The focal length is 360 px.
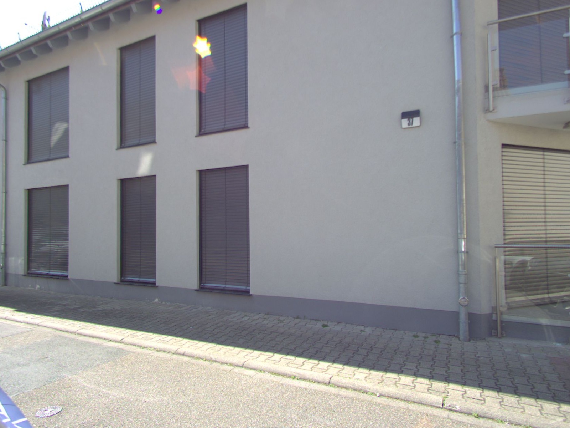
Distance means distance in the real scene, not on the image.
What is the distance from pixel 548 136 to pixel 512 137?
0.75 metres

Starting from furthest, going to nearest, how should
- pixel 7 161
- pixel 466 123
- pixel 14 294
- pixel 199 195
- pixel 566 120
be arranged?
pixel 7 161 > pixel 14 294 > pixel 199 195 > pixel 566 120 > pixel 466 123

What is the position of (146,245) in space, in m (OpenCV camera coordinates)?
(-2.90, 0.65, 7.34)

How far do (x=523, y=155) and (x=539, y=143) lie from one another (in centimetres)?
45

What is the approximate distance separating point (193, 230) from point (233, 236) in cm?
87

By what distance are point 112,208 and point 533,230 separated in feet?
25.6

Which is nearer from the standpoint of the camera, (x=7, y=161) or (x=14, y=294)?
(x=14, y=294)

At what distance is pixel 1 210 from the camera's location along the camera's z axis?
31.7 feet

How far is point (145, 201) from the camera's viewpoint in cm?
746

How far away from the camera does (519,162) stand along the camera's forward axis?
4.95 meters

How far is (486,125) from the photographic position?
4.76 metres

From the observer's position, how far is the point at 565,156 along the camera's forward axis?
550cm

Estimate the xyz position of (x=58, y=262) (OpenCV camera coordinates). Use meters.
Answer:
(-5.68, 1.17, 8.71)

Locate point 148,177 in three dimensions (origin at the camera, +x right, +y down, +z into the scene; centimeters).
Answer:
(-288, -75, 740)

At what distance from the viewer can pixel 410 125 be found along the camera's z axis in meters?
5.09

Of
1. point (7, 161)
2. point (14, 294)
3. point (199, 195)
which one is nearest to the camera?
point (199, 195)

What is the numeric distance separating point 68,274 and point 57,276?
0.85m

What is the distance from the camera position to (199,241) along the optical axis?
6758mm

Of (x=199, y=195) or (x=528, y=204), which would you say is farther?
(x=199, y=195)

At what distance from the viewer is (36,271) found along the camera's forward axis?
912 centimetres

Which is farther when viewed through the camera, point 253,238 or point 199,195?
point 199,195

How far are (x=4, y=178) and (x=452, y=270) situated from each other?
36.7 ft

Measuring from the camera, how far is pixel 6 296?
794 centimetres
